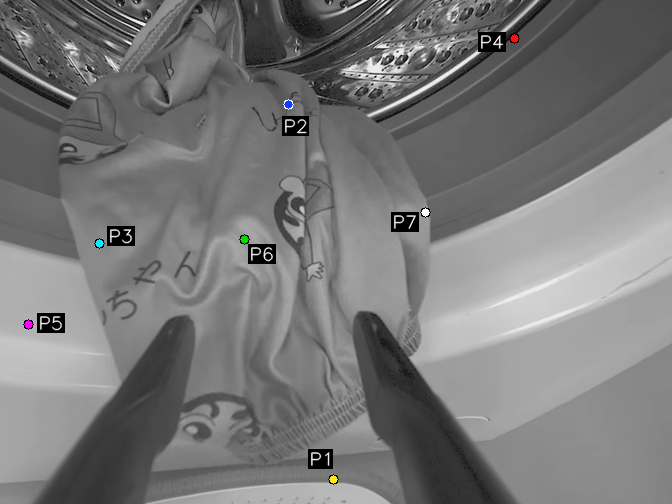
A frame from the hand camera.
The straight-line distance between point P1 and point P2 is 231 mm.
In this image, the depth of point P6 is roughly 118 mm.
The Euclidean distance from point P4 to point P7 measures 84 mm.
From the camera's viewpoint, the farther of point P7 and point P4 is point P4.
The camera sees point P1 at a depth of 261 mm.
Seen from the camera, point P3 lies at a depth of 113 mm.
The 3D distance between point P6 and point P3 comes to 44 mm.
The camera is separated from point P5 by 150 mm.
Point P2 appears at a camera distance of 157 mm.
